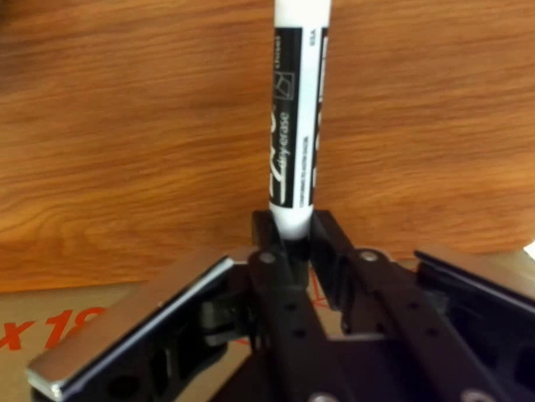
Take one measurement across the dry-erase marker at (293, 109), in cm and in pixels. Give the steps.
Physical span ≈ 1.5 cm
Opposite edges: (273, 109), (320, 110)
Span in pixels = √((320 − 273)² + (110 − 109)²) = 47 px
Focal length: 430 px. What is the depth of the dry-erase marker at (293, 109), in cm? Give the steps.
Depth = focal length × physical span / span in pixels = 430 × 1.5 / 47 = 13.7 cm
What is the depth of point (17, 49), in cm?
21.7
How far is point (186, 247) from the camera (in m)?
0.267
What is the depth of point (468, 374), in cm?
7.7
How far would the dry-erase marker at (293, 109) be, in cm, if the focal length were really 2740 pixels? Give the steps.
Depth = focal length × physical span / span in pixels = 2740 × 1.5 / 47 = 87.4 cm
